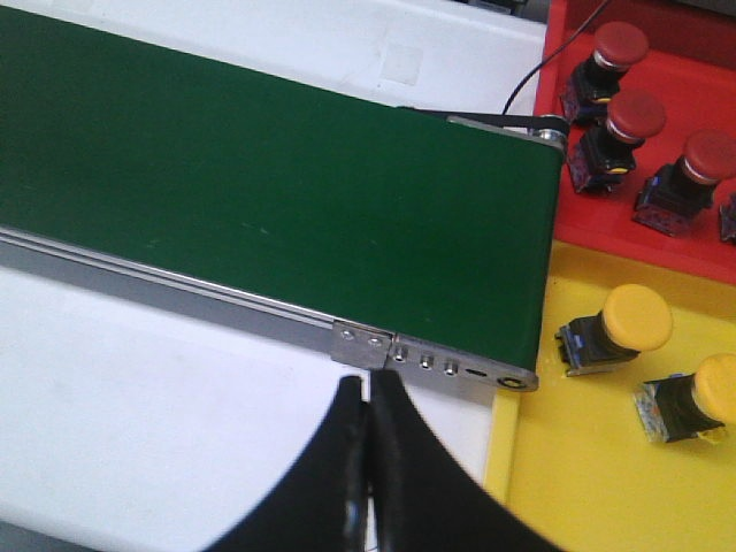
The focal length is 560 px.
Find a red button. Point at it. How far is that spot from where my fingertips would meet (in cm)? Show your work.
Where the fingertips would meet: pixel (378, 418), depth ~ 11.7 cm
Red button: pixel (622, 45), depth ~ 39.5 cm
Ahead = object depth - fingertip depth = 39.5 - 11.7 = 27.8 cm
Right of the fingertips ~ 17.6 cm
Down from the fingertips ~ -18.2 cm
Straight-line distance = sqrt(ahead**2 + right**2 + down**2) = sqrt(27.8**2 + 17.6**2 + (-18.2)**2) = 37.6 cm
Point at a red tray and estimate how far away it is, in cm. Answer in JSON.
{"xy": [688, 68], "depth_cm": 49.7}
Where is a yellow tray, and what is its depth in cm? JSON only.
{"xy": [581, 474], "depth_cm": 34.4}
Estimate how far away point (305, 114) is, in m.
0.357
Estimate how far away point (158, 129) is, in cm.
34.4
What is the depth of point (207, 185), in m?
0.330
